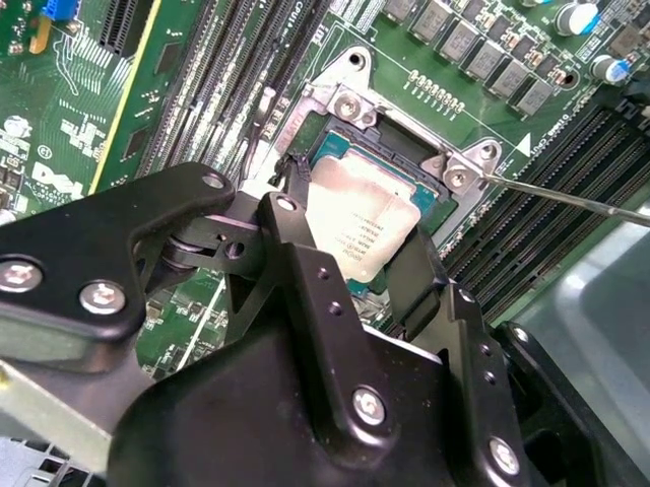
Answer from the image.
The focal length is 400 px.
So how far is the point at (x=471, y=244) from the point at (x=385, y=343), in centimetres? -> 8.6
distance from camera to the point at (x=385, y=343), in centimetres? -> 9.1
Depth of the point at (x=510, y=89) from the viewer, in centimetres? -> 12.7
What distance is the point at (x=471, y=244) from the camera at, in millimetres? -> 161
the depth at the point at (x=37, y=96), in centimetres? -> 14.0
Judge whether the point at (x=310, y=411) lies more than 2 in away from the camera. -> Yep
